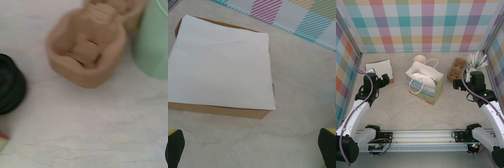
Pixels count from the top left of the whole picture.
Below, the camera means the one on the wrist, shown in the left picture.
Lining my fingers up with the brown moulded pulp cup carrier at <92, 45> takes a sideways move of 3.6 cm right.
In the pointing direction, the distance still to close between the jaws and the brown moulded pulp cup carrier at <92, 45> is 23.5 cm.
